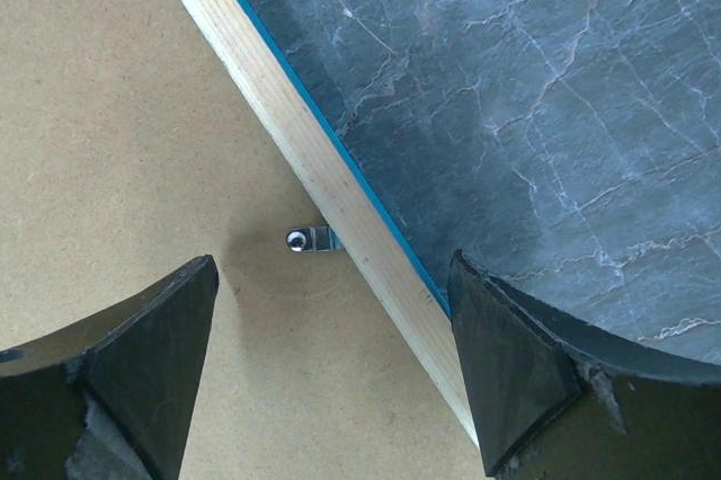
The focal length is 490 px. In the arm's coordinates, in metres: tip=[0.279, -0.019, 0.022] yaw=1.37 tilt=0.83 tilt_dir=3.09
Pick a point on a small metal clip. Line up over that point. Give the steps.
Small metal clip: at (312, 238)
Spot straight below the gripper: (336, 259)
Gap right in the image ≈ -0.008 m
Gap up in the image ≈ 0.008 m
Image right, in the arm's axes = (cos(yaw), sin(yaw)) = (cos(1.37), sin(1.37)) = (0.199, 0.980)
Image up, in the arm's axes = (-sin(yaw), cos(yaw)) = (-0.980, 0.199)
Move = gap right * image right + gap up * image up = -0.008 * (0.199, 0.980) + 0.008 * (-0.980, 0.199) = (-0.009, -0.006) m
New position = tip + move = (0.279, -0.019) + (-0.009, -0.006) = (0.270, -0.025) m
Distance to move = sqrt((-0.009)^2 + (-0.006)^2) = 0.011 m
Lined up before the move (within 0.02 m)? 0.011 < 0.02, so yes
